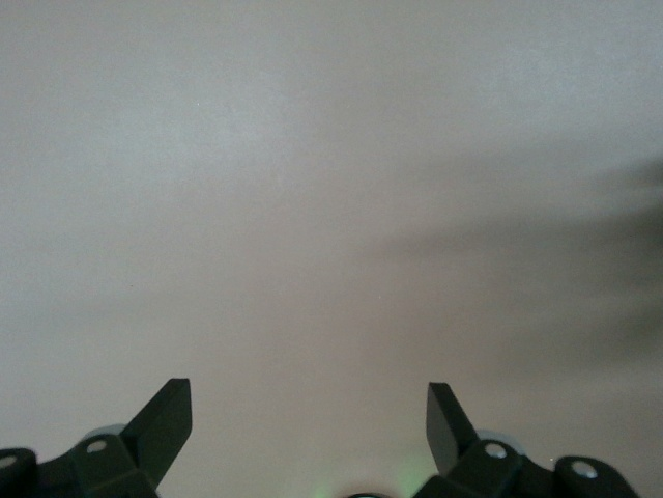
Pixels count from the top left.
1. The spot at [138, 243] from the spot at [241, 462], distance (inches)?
14.9
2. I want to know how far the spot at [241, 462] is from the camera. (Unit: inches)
25.2
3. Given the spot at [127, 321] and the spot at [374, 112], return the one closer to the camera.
spot at [374, 112]
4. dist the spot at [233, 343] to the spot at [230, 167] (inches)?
10.0
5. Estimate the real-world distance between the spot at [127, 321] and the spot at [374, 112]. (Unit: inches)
17.9
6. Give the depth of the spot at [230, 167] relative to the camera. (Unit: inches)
20.7
